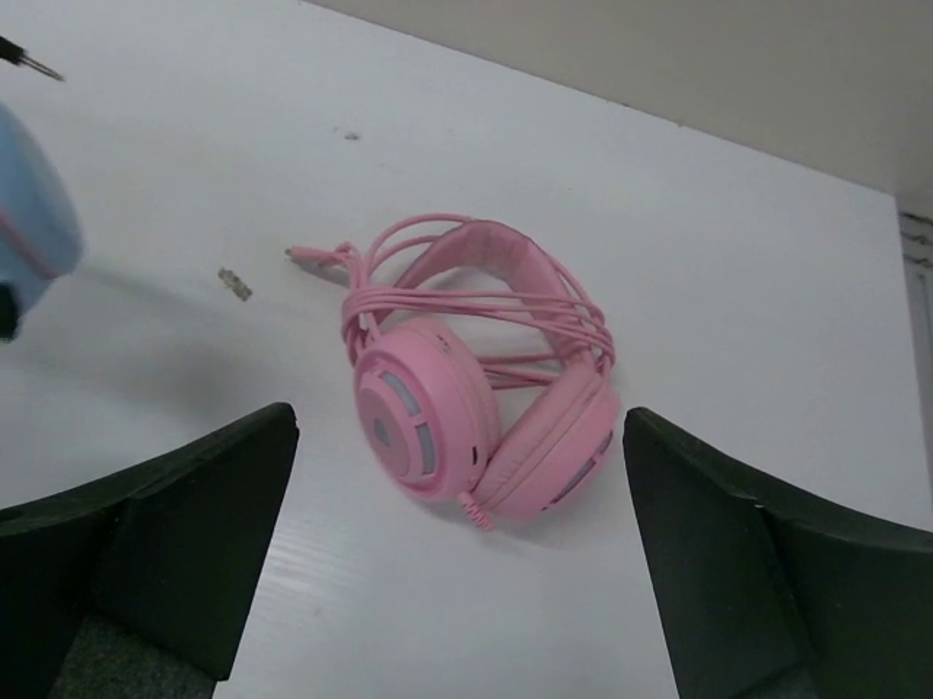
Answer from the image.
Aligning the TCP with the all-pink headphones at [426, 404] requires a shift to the left.
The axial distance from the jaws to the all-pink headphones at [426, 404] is 8 centimetres.
